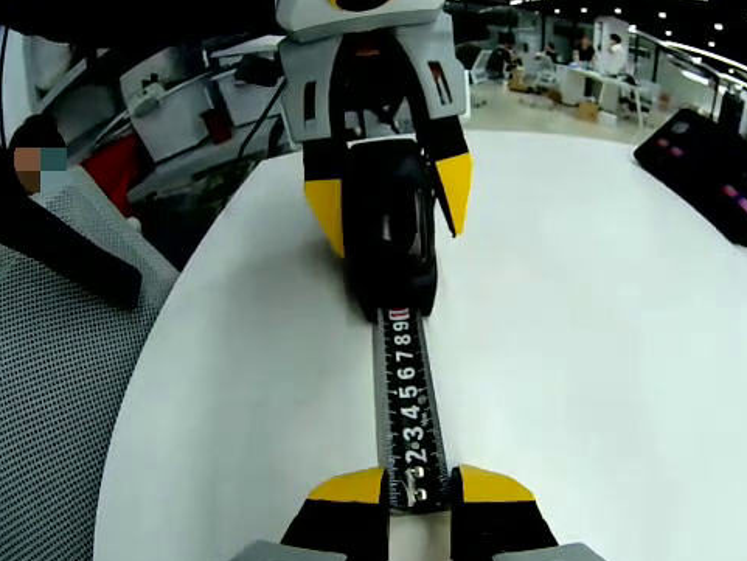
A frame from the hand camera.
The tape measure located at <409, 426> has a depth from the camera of 13 cm.
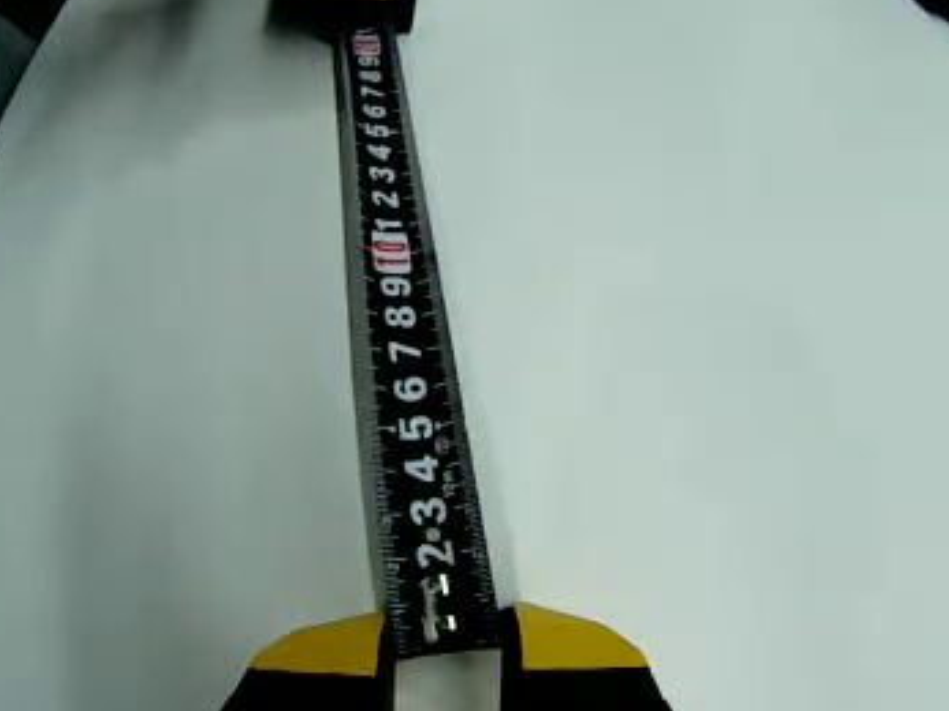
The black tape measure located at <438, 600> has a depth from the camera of 10 cm.
